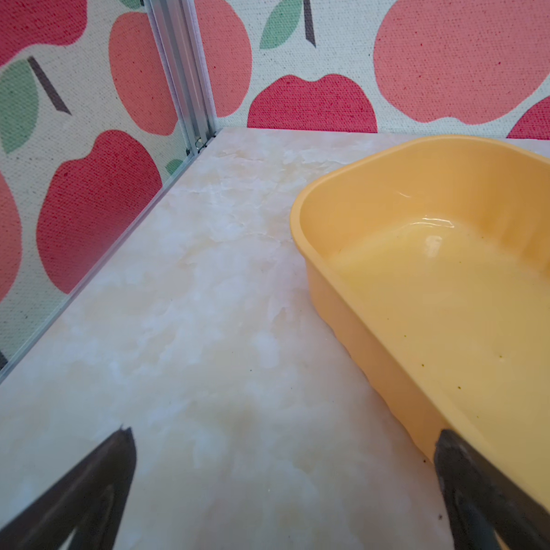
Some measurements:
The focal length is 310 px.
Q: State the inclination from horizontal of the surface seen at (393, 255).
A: 1°
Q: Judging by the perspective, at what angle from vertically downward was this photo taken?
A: 44°
